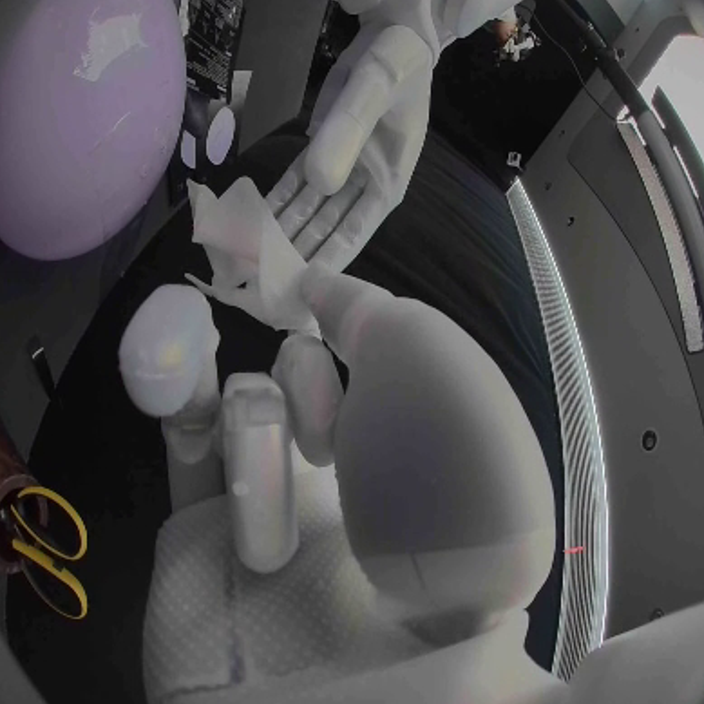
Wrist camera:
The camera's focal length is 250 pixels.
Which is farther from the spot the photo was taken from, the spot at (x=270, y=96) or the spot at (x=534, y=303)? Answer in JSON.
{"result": "spot at (x=534, y=303)"}
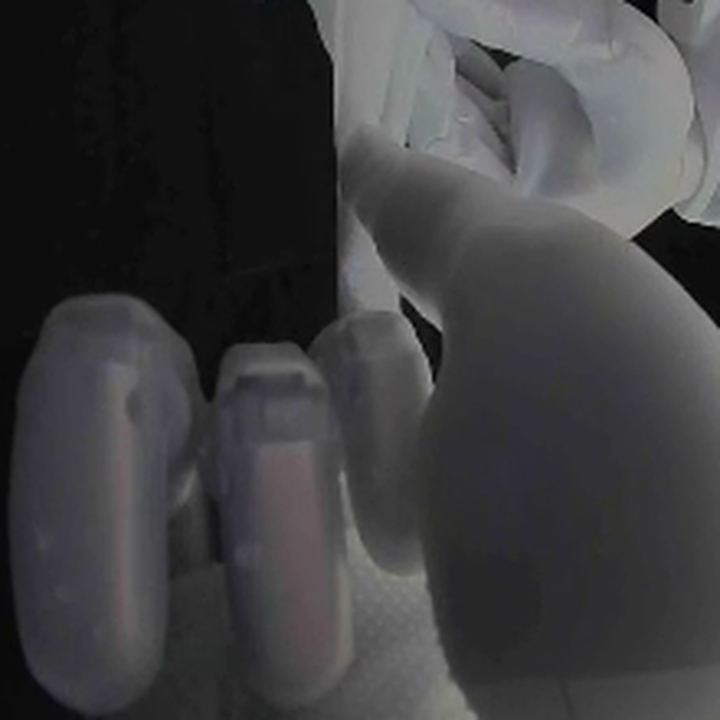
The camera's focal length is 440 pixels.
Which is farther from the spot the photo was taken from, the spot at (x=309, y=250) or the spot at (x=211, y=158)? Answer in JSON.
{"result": "spot at (x=309, y=250)"}
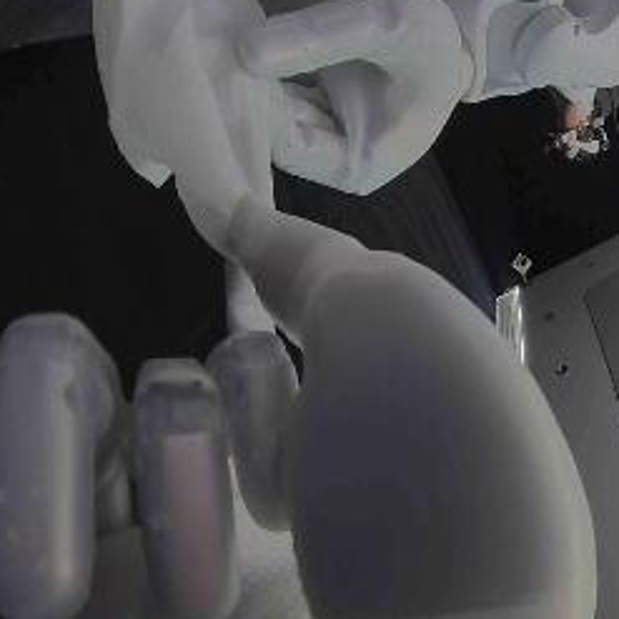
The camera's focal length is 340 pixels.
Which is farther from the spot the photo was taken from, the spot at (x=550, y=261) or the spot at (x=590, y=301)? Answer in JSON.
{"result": "spot at (x=550, y=261)"}
